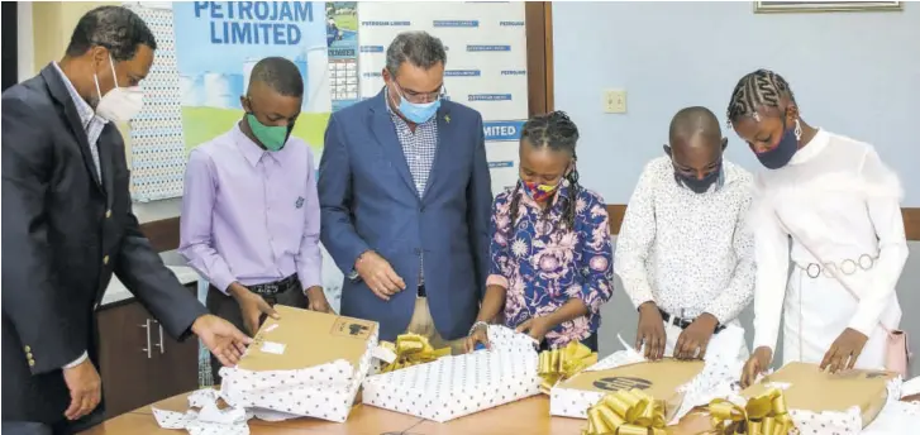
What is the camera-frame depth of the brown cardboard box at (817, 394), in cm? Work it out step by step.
Opposite edges: (741, 391), (880, 412)
Actual size parallel to the image plane ≈ 29.1 cm
Apparent size = √((880 - 741)² + (412 - 391)²) = 141 px
Focal length ≈ 1030 px
Distance from the camera = focal length × actual size / apparent size = 1030 × 29.1 / 141 = 212.6 cm
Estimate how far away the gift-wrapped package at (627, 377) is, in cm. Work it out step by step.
Opposite edges: (550, 389), (683, 392)
Actual size parallel to the image plane ≈ 28.7 cm
Apparent size = √((683 - 550)² + (392 - 389)²) = 133 px
Distance from the camera = focal length × actual size / apparent size = 1030 × 28.7 / 133 = 222.3 cm
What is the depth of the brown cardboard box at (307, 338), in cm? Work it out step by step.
Opposite edges: (253, 337), (377, 337)
Actual size parallel to the image plane ≈ 28.6 cm
Apparent size = 377 - 253 = 124 px
Distance from the camera = focal length × actual size / apparent size = 1030 × 28.6 / 124 = 237.6 cm
